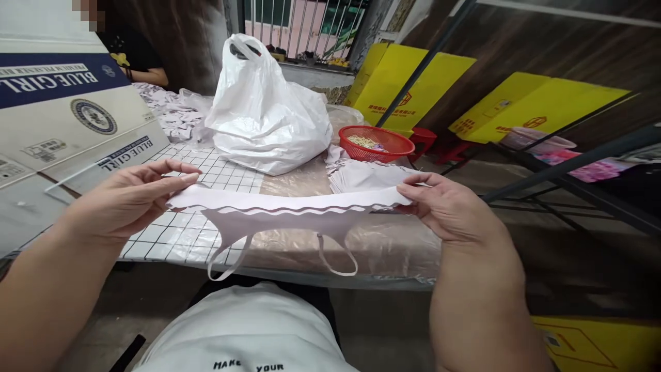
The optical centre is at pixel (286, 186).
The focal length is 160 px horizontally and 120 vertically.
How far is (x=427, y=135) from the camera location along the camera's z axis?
1.909 metres

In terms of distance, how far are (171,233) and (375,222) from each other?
1.681 feet

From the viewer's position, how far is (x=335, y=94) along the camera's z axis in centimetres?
180.4

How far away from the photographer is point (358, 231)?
42.1cm

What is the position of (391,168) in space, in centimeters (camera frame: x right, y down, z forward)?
(33.1, -7.5, 51.6)

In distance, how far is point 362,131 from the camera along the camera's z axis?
0.806 m

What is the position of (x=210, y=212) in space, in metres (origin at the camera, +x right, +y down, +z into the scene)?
(-0.115, 0.053, 0.252)

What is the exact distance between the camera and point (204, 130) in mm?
635

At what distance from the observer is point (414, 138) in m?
2.008

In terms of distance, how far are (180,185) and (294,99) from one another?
478mm

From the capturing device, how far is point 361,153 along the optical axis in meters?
0.702

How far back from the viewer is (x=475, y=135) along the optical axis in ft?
5.599

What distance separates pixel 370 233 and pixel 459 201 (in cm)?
27.9

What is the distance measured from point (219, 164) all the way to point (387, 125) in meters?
1.914

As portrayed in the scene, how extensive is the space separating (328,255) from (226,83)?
60.0 centimetres

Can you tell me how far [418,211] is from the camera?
23.7cm

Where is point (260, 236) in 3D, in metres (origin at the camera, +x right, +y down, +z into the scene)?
(-0.058, 0.152, 0.375)

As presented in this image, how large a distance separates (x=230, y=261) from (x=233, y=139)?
16.32 inches
